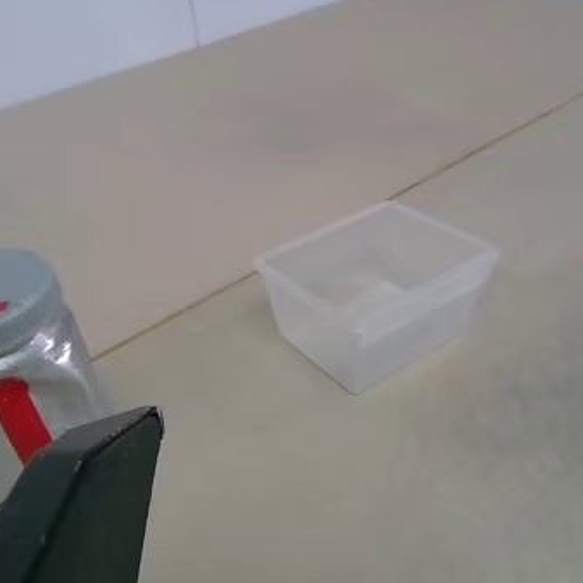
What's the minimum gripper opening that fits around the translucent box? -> 10.4 centimetres.
